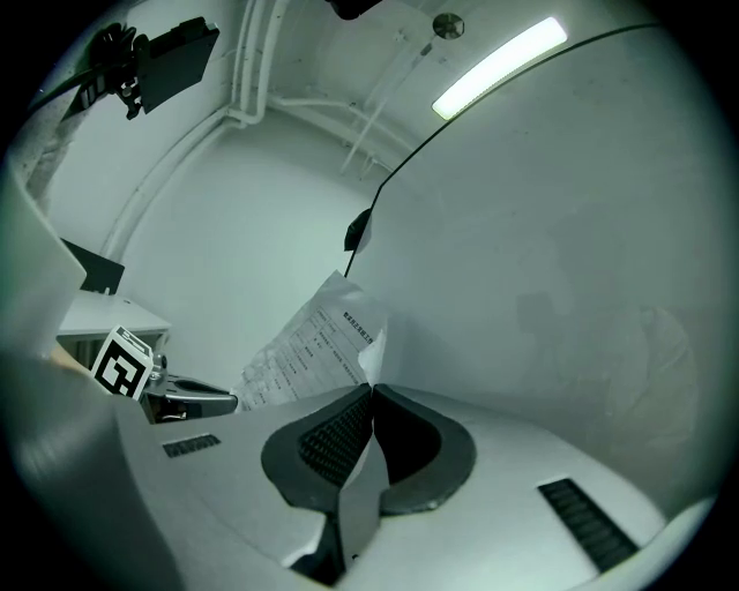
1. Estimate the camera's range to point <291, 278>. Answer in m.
1.60 metres.
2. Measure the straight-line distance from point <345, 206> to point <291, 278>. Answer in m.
1.04 metres.
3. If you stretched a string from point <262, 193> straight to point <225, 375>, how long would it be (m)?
1.82 metres.
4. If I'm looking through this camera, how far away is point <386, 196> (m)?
0.45 metres.
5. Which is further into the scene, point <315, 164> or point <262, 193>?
Point <315, 164>.
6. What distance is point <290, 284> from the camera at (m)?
1.59 metres.
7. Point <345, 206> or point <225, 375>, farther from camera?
Point <345, 206>.
